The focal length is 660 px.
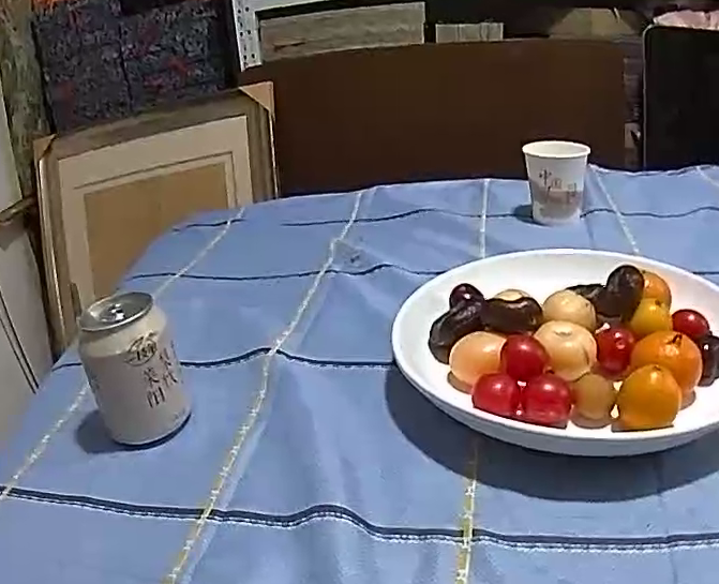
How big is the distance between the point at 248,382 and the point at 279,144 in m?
1.168

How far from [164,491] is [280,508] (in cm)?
8.3

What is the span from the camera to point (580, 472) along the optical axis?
0.346 m

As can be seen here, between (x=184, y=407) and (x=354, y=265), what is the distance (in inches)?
10.46

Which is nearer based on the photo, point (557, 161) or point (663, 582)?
point (663, 582)

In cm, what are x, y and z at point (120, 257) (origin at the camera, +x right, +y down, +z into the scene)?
(-60.8, -10.5, 160.9)

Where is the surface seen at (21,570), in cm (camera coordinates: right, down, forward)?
(-20.6, 15.1, 32.9)

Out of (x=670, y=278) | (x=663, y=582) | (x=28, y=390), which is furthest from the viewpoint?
(x=28, y=390)

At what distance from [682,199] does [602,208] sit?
4.50 inches

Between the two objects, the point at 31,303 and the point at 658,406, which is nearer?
the point at 658,406

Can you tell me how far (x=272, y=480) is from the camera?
0.377m

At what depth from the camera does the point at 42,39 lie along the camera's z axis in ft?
5.263

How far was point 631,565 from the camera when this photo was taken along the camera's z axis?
0.278 meters

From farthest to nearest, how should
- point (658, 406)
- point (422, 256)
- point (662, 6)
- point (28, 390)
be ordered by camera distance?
point (28, 390) > point (662, 6) > point (422, 256) > point (658, 406)

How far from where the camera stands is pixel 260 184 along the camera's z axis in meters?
1.542

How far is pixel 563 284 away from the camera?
52.5 centimetres

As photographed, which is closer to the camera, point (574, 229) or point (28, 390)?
point (574, 229)

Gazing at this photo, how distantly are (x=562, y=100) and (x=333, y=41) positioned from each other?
1.833 feet

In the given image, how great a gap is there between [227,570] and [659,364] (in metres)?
0.275

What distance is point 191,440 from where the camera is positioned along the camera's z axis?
42.9cm

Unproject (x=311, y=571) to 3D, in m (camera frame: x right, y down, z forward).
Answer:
(-0.027, 0.136, 0.305)

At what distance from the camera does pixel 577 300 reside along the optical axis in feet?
1.445

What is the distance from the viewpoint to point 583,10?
57.53 inches
